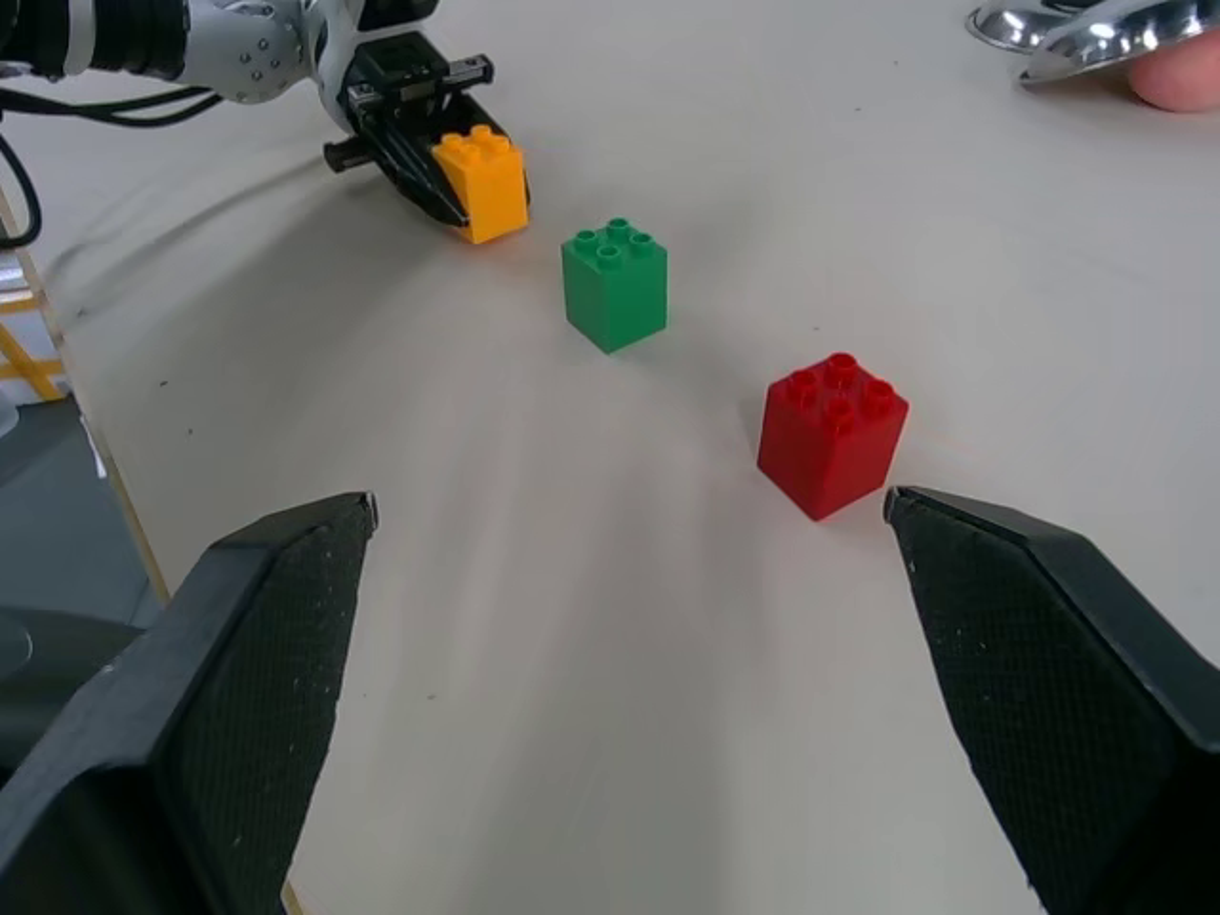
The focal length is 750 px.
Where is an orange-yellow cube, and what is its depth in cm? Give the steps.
Pixel: (481, 162)
Opposite edges: (470, 133), (507, 234)
Size in pixels = sqrt((507 - 470)**2 + (234 - 133)**2) = 108 px
Actual size ~ 4.9 cm
Depth = focal length * actual size / size in pixels = 750 * 4.9 / 108 = 34.0 cm
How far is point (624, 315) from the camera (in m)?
0.305
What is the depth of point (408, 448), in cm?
28.3
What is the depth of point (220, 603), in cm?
6.7
